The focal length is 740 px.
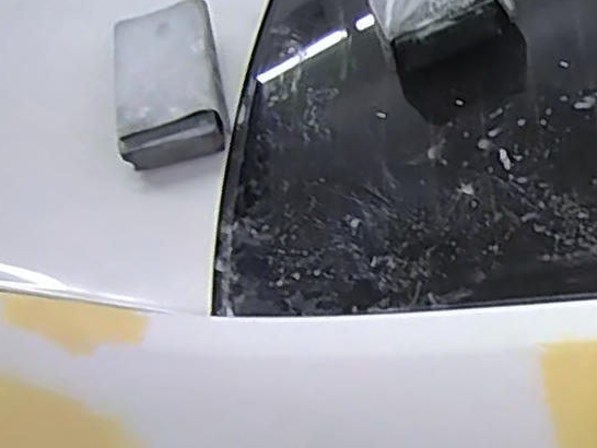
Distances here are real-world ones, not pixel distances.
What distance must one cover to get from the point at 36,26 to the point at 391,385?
626mm

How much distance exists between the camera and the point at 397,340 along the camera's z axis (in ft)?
1.30

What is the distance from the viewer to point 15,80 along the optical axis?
0.81 metres

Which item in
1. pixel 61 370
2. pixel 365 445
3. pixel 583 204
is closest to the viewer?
pixel 583 204

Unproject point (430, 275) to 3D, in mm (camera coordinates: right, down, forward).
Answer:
(71, 28, 397)

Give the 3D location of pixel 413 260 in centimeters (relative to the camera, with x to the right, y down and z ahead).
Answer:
(6.4, 2.0, 40.9)

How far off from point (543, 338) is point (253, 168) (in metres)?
0.24

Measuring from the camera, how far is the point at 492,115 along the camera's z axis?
0.44m

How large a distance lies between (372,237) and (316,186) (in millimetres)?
65

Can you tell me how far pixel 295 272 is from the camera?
17.56 inches

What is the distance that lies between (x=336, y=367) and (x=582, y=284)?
144 mm

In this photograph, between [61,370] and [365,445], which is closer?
[365,445]

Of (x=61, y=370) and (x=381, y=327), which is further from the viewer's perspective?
(x=61, y=370)

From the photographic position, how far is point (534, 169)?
1.325ft

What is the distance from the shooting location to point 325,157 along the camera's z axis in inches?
19.29

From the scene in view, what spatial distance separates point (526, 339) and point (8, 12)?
665 mm

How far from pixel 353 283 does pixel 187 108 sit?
0.613 ft

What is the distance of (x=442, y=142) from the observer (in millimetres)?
449

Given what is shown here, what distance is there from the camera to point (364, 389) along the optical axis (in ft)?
1.37

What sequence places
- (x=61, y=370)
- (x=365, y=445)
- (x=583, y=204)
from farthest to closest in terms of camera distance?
(x=61, y=370) > (x=365, y=445) > (x=583, y=204)

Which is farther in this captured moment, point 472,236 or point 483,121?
point 483,121

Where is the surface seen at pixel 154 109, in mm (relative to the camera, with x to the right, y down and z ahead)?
(-101, -81, 524)

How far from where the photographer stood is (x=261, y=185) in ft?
1.66
